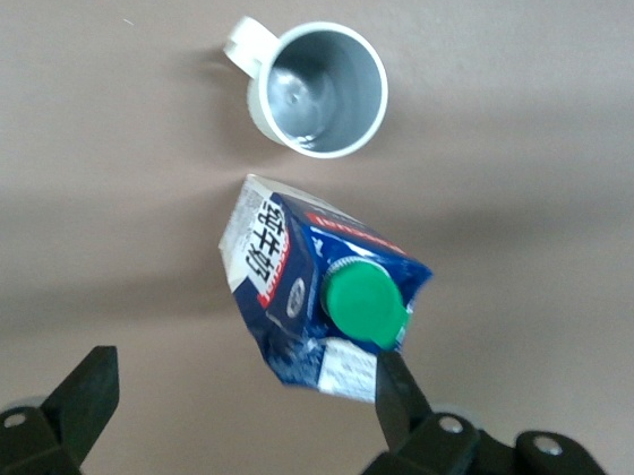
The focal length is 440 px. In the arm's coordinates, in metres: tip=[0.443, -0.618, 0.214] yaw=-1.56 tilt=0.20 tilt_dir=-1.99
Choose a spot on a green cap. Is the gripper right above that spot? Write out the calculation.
Green cap: at (365, 307)
Spot straight below the gripper: (217, 243)
Offset right in the image ~ 0.053 m
Offset up in the image ~ 0.014 m (as if seen from straight overhead; perspective puts the point's pixel below the landing spot)
Image right, in the arm's axes = (cos(yaw), sin(yaw)) = (cos(-1.56), sin(-1.56)) = (0.011, -1.000)
Image up, in the arm's axes = (-sin(yaw), cos(yaw)) = (1.000, 0.011)
Move = offset right * image right + offset up * image up = 0.053 * (0.011, -1.000) + 0.014 * (1.000, 0.011) = (0.015, -0.053) m
Goal = tip + move = (0.443, -0.618) + (0.015, -0.053) = (0.458, -0.671) m
Distance to move = sqrt(0.015**2 + (-0.053)**2) = 0.055 m
Lined up (within 0.02 m)? 0.055 >= 0.02, so no
